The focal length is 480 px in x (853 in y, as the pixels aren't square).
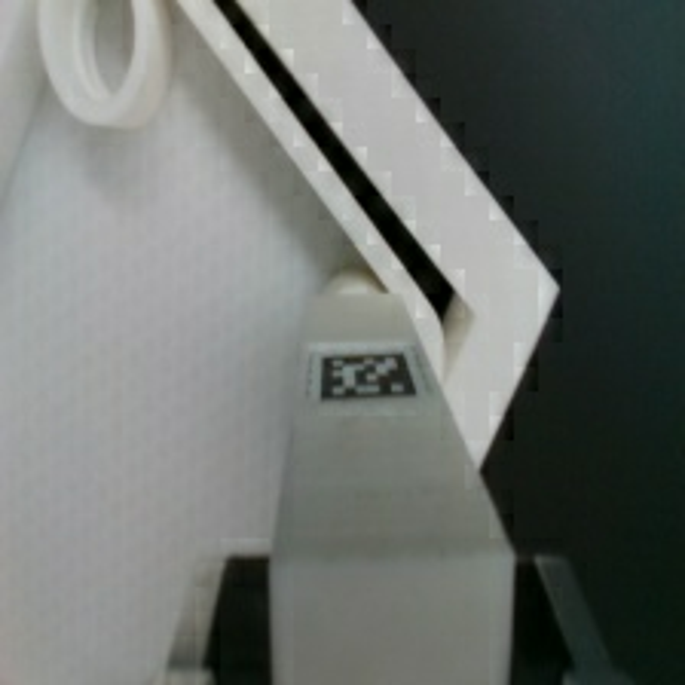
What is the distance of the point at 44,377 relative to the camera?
0.601 feet

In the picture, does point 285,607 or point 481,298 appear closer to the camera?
point 285,607

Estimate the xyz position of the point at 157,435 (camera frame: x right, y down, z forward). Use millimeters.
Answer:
(-73, 21, 187)

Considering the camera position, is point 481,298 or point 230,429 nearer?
point 481,298

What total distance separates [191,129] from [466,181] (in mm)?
98

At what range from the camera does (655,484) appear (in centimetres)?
19.9

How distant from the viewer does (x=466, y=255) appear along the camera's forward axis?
15.9 cm

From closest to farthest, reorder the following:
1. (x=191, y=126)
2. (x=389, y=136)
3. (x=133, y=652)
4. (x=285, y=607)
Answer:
1. (x=285, y=607)
2. (x=389, y=136)
3. (x=191, y=126)
4. (x=133, y=652)

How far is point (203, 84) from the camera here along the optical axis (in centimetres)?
17.3

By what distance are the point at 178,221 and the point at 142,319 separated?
0.025 meters

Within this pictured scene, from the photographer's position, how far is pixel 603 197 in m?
0.186

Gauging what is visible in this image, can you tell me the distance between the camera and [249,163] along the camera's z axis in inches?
6.97

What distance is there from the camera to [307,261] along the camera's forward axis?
182 mm

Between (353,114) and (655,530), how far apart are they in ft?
0.525

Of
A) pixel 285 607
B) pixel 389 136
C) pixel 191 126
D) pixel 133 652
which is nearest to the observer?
pixel 285 607

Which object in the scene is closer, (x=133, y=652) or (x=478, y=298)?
(x=478, y=298)

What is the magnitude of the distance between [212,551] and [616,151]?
0.179 m

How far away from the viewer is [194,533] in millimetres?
192

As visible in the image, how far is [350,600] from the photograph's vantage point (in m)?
0.064

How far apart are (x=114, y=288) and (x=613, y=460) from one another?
199 mm

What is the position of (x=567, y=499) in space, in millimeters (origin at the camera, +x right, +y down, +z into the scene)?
(90, 38, 199)

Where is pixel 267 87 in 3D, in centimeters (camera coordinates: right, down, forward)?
(-2.5, -4.4, 15.1)

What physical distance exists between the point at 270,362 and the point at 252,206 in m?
0.034
